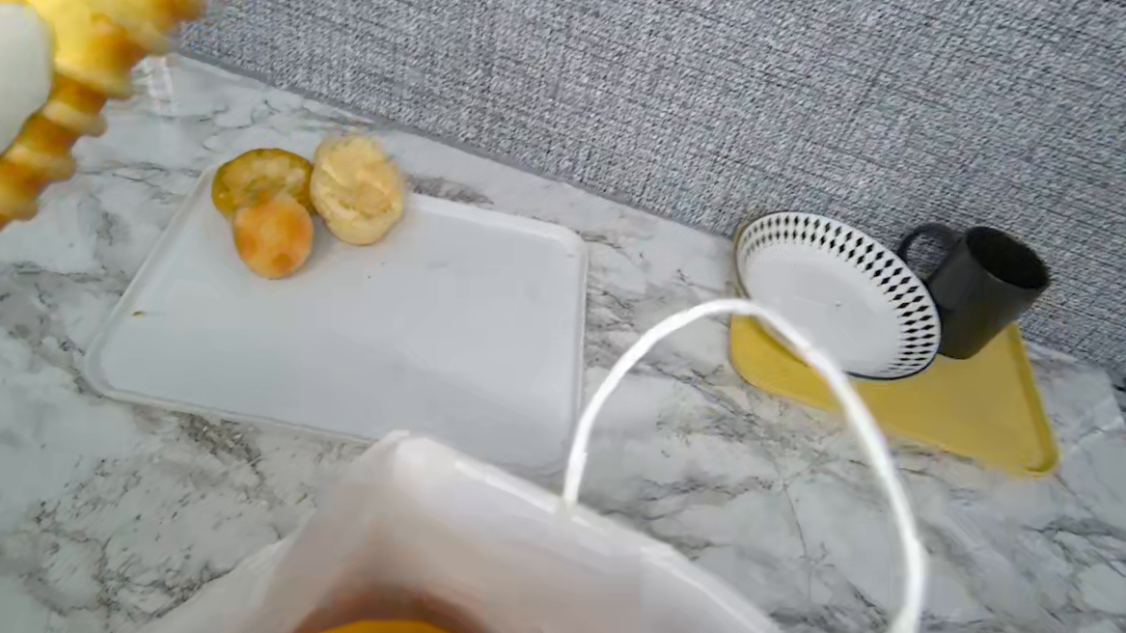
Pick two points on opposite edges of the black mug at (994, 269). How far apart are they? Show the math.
Physical size ≈ 10.6 cm
Edges: (932, 296), (1035, 253)
Apparent size = √((1035 - 932)² + (296 - 253)²) = 112 px
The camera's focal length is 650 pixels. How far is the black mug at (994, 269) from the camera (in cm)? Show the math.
Depth = focal length × physical size / apparent size = 650 × 10.6 / 112 = 61.5 cm
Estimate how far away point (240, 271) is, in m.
0.599
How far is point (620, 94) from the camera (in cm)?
69.8
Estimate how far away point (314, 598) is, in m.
0.215
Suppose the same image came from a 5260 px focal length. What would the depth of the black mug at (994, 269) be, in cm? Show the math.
Depth = focal length × physical size / apparent size = 5260 × 10.6 / 112 = 497.8 cm
